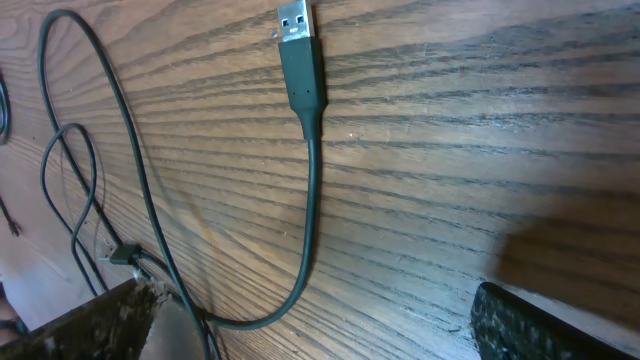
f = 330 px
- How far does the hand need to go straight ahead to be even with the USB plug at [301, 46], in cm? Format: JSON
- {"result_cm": 5.2}
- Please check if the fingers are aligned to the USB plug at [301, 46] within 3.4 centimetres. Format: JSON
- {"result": false}
